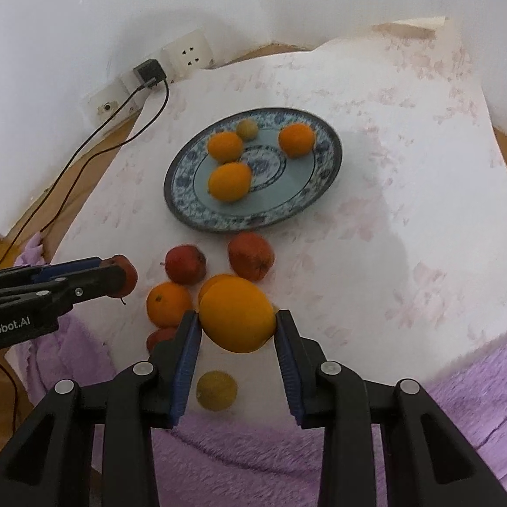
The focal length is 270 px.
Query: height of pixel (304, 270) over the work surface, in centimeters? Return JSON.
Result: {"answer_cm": 0.0}
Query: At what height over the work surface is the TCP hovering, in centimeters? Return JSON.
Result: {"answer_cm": 5.2}
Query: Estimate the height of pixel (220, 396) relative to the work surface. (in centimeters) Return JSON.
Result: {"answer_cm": 2.1}
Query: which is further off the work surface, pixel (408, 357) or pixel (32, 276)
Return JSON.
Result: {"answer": "pixel (32, 276)"}
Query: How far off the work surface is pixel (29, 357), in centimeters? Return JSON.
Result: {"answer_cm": 1.7}
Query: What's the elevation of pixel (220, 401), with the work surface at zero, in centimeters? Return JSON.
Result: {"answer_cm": 2.1}
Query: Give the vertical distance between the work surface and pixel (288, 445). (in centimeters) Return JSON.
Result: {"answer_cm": 1.7}
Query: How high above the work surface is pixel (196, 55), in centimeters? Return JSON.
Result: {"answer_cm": 4.7}
